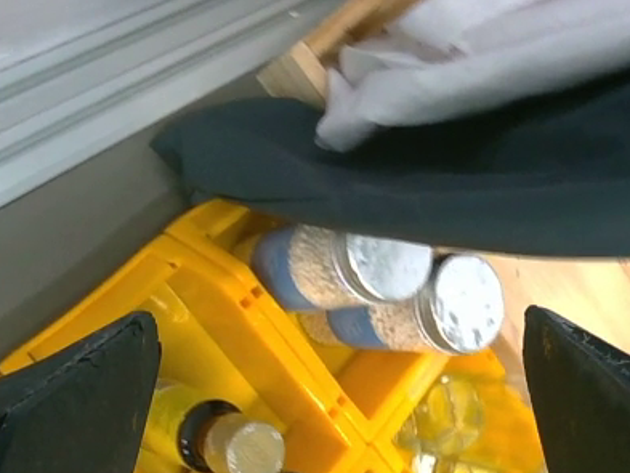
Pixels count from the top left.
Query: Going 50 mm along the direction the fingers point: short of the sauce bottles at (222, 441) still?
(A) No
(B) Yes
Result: A
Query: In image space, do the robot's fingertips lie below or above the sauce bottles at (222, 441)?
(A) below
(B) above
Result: B
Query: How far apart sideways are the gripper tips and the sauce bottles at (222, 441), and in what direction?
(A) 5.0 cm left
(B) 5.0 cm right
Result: A
